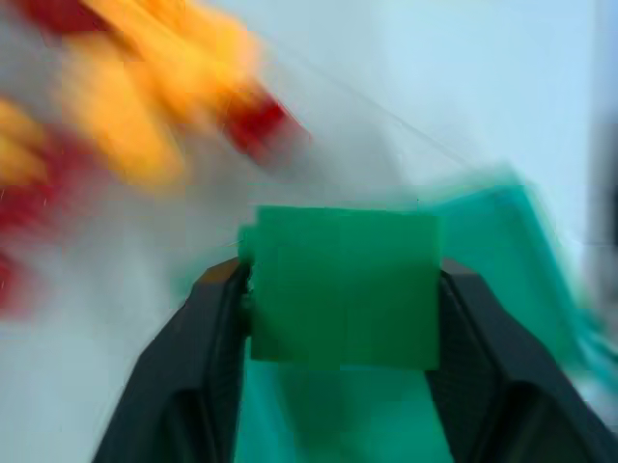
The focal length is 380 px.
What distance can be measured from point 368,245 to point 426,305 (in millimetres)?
17

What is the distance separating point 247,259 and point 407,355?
0.138ft

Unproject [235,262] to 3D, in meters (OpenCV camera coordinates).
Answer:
(-0.016, 0.007, 0.089)

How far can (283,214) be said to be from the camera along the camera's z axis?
0.085 m

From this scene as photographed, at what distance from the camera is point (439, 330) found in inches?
3.11

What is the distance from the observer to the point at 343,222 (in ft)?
0.275

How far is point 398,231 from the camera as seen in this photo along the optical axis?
0.271 feet

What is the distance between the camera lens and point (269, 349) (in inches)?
3.20

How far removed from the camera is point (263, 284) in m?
0.082

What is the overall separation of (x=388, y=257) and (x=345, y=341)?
0.067 ft

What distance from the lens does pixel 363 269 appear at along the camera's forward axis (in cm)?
8.2

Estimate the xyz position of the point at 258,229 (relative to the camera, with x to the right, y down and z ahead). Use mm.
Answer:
(-10, -1, 85)

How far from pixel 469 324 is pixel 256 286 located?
0.043m

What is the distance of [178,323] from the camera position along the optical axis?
6.8 centimetres

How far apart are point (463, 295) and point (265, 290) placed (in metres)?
0.040

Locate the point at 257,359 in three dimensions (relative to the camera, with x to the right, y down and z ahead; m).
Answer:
(-0.010, 0.027, 0.081)

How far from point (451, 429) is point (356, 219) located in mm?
46

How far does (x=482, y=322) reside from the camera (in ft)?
0.217
